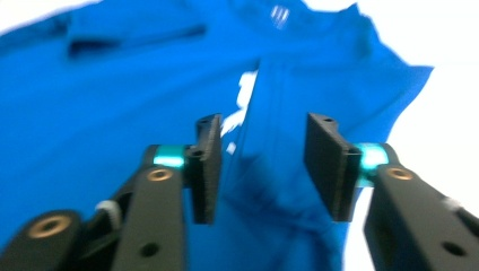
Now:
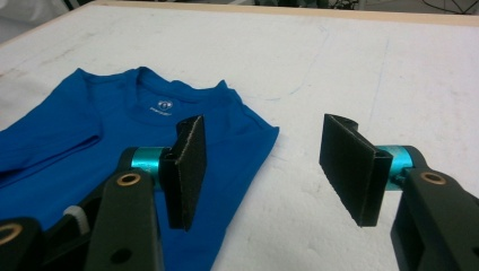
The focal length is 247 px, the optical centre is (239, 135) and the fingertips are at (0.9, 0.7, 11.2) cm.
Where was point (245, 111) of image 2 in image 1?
[380, 42]
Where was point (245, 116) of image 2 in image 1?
[381, 48]
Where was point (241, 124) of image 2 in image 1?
[373, 56]
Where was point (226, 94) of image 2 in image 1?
[358, 19]
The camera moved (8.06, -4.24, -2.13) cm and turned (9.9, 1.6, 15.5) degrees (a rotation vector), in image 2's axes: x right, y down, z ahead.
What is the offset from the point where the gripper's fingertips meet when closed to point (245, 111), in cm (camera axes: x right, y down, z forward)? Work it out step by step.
In image 1: (380, 42)
Lens distortion: small
With the camera's turn undone = (380, 42) rotated by (-9.9, -1.6, -15.5) degrees = (341, 58)
Disparity in x = 341 - 245 = 96 px
Pixels from centre = 341 - 239 = 102 px
Depth = (focal length × move right - pixels from centre × move ahead) / disparity = (247 × 8.06 - 102 × (-2.13)) / 96 = (1990.82 - (-217.26)) / 96 = 2208.08 / 96 = 23.0 cm
Right of the camera = (x - centre x) × depth / focal length = (245 - 239) × 23.0 / 247 = 0.6 cm
Down from the camera = (y - centre y) × depth / focal length = (111 - 135) × 23.0 / 247 = -2.2 cm
Offset = (right, down, depth) - fingertips = (0.6, -2.2, 23.0) - (0.9, 0.7, 11.2) = (-0.3, -2.9, 11.8) cm
Would closing now pinch that exact spot? no
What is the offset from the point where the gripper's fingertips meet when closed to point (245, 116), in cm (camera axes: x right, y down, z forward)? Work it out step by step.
In image 1: (381, 48)
Lens distortion: small
With the camera's turn undone = (381, 48) rotated by (-9.9, -1.6, -15.5) degrees = (344, 63)
Disparity in x = 344 - 245 = 99 px
Pixels from centre = 344 - 239 = 105 px
Depth = (focal length × move right - pixels from centre × move ahead) / disparity = (247 × 8.06 - 105 × (-2.13)) / 99 = (1990.82 - (-223.65)) / 99 = 2214.47 / 99 = 22.4 cm
Right of the camera = (x - centre x) × depth / focal length = (245 - 239) × 22.4 / 247 = 0.5 cm
Down from the camera = (y - centre y) × depth / focal length = (116 - 135) × 22.4 / 247 = -1.7 cm
Offset = (right, down, depth) - fingertips = (0.5, -1.7, 22.4) - (0.9, 0.7, 11.2) = (-0.4, -2.4, 11.2) cm
Would closing now pinch that exact spot? no
